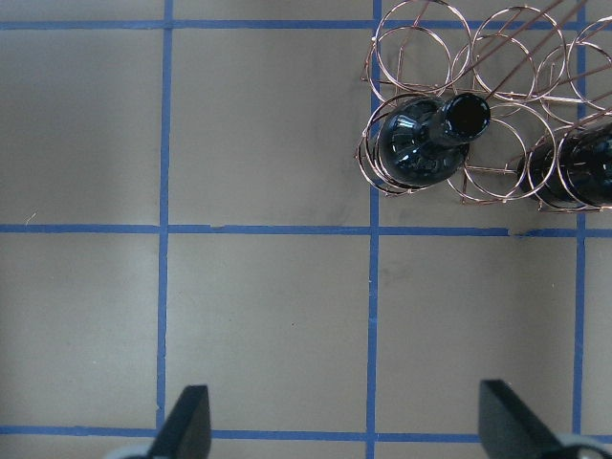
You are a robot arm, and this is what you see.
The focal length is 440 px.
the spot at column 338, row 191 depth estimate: 51.3cm
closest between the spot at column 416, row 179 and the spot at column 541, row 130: The spot at column 416, row 179
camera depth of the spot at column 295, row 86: 51.3cm
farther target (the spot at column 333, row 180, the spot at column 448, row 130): The spot at column 333, row 180
